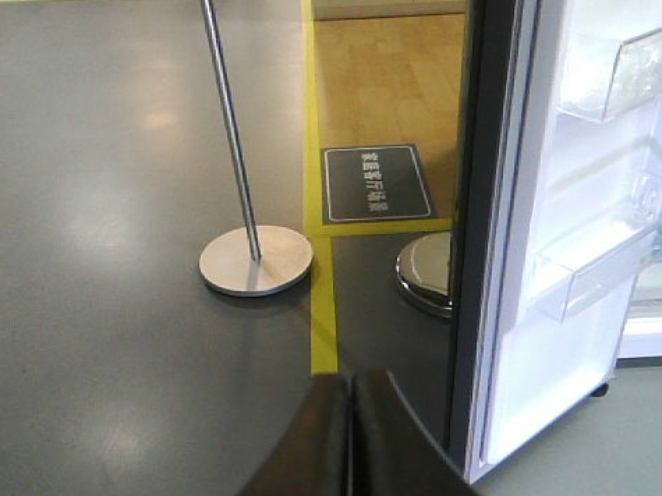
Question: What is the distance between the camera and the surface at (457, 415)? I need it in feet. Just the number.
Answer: 3.3

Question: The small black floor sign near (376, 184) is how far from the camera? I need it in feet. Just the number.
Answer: 6.5

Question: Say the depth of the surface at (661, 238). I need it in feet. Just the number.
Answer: 3.4

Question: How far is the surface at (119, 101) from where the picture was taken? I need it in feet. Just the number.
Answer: 8.5

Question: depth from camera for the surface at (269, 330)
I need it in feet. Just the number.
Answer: 4.9

